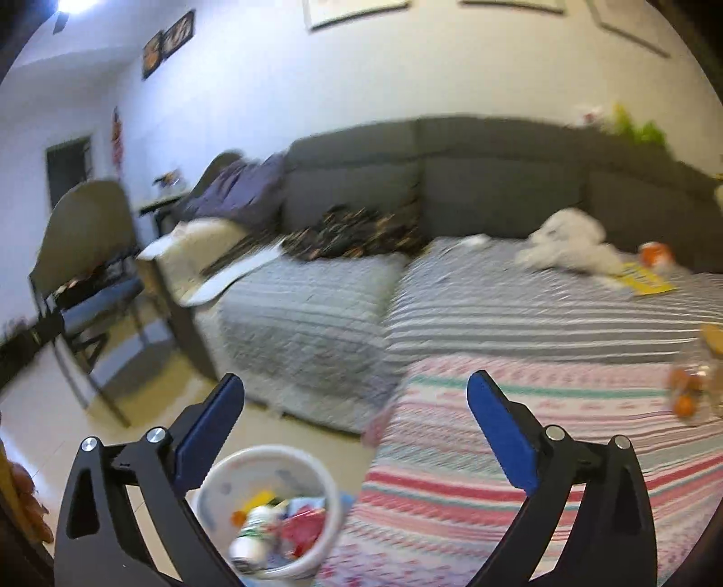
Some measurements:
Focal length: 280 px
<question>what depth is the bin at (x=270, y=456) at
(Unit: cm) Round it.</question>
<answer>32 cm</answer>
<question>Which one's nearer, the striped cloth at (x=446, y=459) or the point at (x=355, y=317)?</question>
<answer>The striped cloth at (x=446, y=459)</answer>
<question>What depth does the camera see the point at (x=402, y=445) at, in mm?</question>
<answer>293 mm</answer>
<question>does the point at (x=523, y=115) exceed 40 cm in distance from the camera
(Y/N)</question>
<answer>Y</answer>
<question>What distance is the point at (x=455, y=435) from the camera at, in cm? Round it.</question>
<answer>29 cm</answer>
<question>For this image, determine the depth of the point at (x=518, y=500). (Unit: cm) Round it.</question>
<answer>19 cm</answer>
